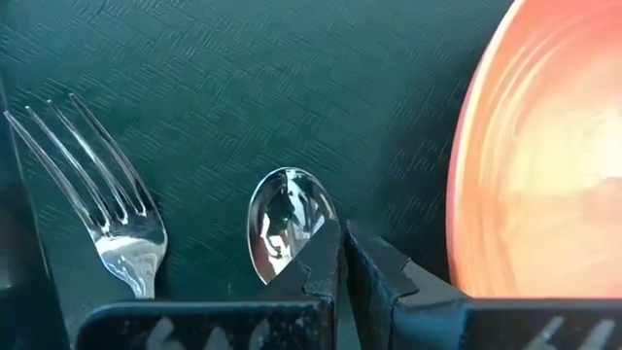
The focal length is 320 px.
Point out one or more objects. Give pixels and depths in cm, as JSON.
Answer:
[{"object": "fork", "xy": [107, 203], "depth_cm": 12.7}, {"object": "spoon", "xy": [282, 219], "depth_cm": 13.2}]

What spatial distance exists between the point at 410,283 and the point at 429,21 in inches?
5.51

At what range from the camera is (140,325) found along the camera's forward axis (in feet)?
0.116

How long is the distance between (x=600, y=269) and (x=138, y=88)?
226 millimetres

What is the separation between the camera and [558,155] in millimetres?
147

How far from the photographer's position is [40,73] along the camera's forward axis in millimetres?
128

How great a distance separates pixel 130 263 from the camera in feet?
0.406

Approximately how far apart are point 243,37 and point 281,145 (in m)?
0.052

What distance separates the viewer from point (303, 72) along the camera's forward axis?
14.6 centimetres

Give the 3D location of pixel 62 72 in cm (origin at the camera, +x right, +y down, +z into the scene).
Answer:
(-10.5, -4.4, 13.0)

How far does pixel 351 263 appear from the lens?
0.291 feet

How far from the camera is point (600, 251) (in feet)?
0.488

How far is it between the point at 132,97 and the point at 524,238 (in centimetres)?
18.7

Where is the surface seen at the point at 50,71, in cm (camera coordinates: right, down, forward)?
(-10.9, -4.4, 12.9)

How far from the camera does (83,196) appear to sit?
12.7 cm
